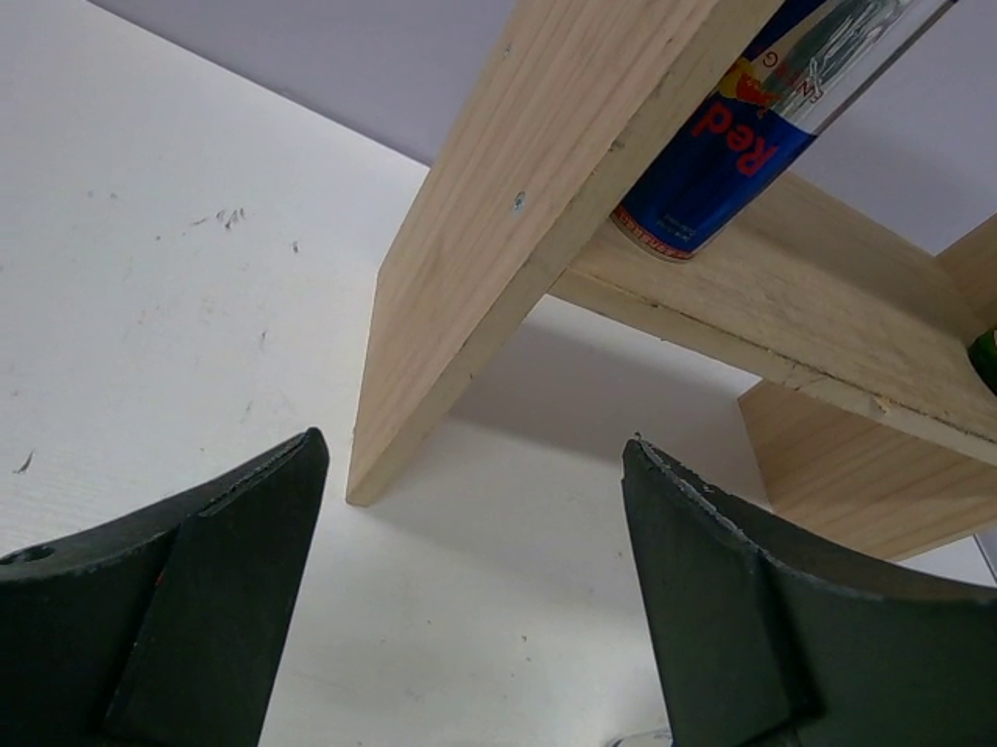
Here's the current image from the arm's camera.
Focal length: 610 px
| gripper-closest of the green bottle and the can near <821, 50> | can |
